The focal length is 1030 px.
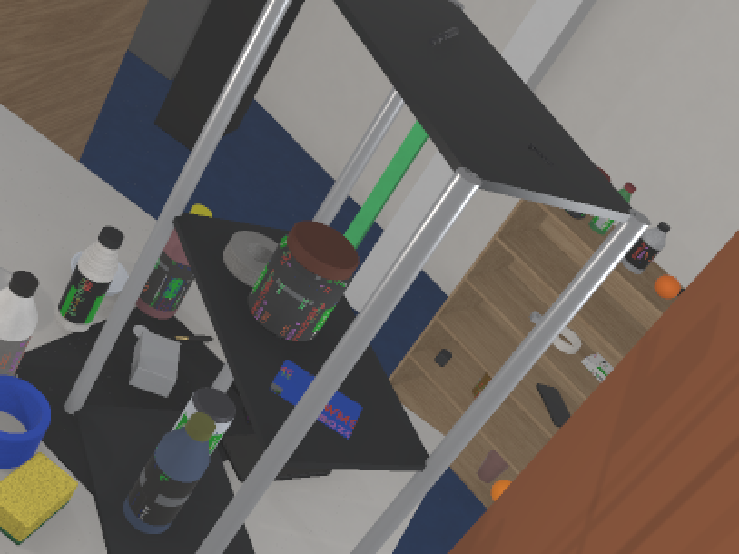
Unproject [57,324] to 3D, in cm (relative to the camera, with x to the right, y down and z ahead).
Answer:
(-41.1, 6.2, 133.3)

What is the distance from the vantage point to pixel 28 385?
1157 millimetres

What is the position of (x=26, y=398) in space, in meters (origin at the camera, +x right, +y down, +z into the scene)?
(-0.393, 0.140, 1.158)

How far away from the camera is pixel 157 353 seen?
1337 mm

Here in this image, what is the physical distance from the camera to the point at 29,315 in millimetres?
1125

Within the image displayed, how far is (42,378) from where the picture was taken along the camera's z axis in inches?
48.97

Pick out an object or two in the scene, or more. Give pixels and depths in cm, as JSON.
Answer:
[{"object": "sponge", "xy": [28, 498], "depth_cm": 105.9}, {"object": "bottle", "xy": [169, 476], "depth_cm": 109.0}, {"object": "block", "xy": [155, 364], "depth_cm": 131.9}]

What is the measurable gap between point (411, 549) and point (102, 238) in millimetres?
1634

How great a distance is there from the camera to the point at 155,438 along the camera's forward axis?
125.5cm

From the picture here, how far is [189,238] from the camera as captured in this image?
105.3 cm

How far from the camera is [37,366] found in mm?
1255

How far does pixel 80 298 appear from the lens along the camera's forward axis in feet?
4.274
